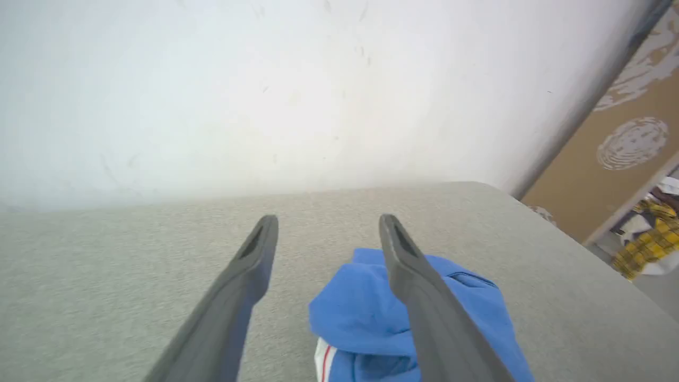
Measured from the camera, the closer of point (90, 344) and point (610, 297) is point (90, 344).
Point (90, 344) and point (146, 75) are 325 millimeters apart.
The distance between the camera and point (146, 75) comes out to 347 millimeters.
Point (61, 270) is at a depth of 216 millimeters.
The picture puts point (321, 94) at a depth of 463 millimeters.
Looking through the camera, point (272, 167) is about 519 millimeters away.
